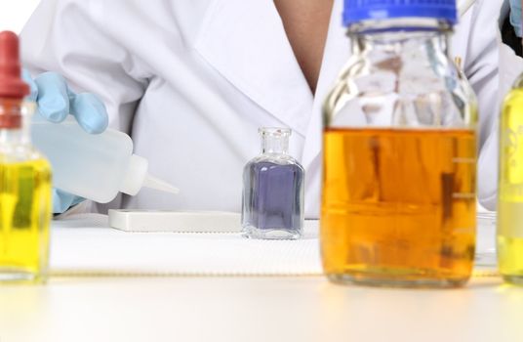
How far off is the clear glass bottle with purple liquid near x=273, y=190 from whoever took this picture?
A: 48.6 centimeters
B: 91.8 centimeters
C: 326.9 centimeters
D: 173.2 centimeters
B
Tell me the distance between the camera and the white squeeze dropper bottle near x=93, y=161.
A: 95.1 centimeters
B: 63.6 centimeters
A
Can you tell me whether the white spotting plate near x=175, y=221 or point x=148, y=32 is closer to the camera?
A: the white spotting plate near x=175, y=221
B: point x=148, y=32
A
i need the depth for the blue latex glove near x=60, y=109
A: 138.7 centimeters
B: 92.5 centimeters
C: 61.7 centimeters
D: 207.9 centimeters
B
Does point x=160, y=43 appear deeper in the image than point x=110, y=146?
A: Yes
B: No
A
What's nearer the camera in this picture, the dropper bottle nozzle near x=159, y=185 or point x=196, y=31?
A: the dropper bottle nozzle near x=159, y=185
B: point x=196, y=31
A
